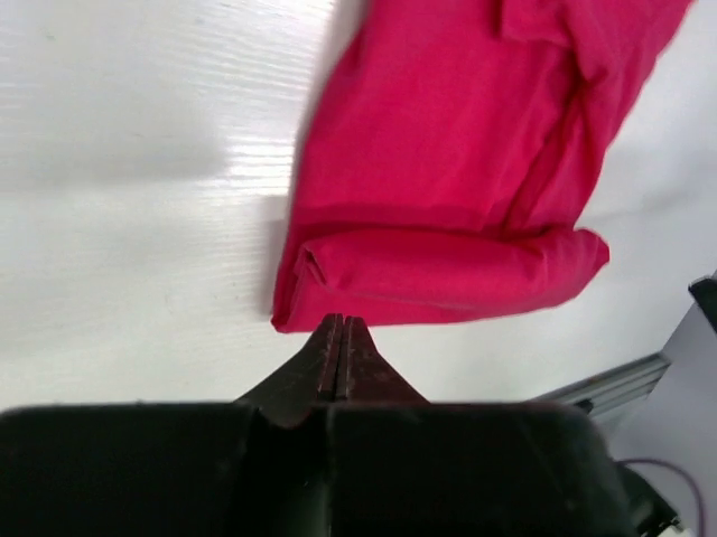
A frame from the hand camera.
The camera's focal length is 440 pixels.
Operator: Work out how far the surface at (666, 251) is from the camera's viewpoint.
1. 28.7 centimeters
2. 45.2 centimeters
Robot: 2. 45.2 centimeters
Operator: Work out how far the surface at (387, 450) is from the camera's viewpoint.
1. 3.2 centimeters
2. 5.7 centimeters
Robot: 1. 3.2 centimeters
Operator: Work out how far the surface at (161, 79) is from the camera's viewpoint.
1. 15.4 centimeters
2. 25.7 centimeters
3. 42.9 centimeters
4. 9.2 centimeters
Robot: 1. 15.4 centimeters
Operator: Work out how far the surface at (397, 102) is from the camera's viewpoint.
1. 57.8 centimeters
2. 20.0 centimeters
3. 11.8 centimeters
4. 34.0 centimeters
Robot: 2. 20.0 centimeters
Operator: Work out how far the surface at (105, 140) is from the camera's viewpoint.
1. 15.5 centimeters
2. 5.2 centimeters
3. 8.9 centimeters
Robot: 1. 15.5 centimeters
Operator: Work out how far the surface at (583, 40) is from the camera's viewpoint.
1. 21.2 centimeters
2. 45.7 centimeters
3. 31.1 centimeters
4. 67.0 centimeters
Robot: 1. 21.2 centimeters
